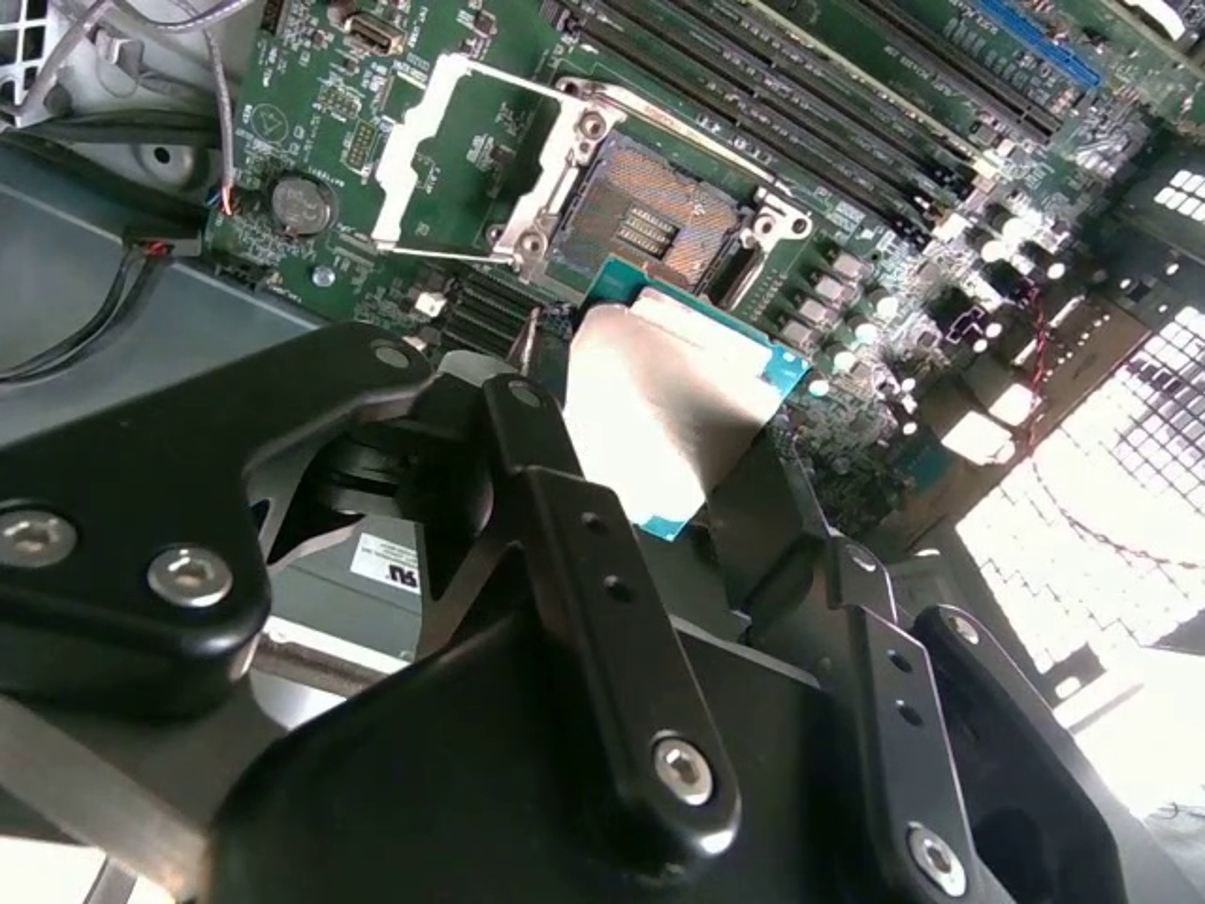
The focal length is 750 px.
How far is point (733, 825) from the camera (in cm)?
6.1
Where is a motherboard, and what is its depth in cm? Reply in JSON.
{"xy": [868, 177], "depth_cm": 25.8}
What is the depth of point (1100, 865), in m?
0.082
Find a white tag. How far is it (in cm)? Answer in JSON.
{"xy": [390, 564], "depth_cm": 22.0}
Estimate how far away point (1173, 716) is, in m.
0.213
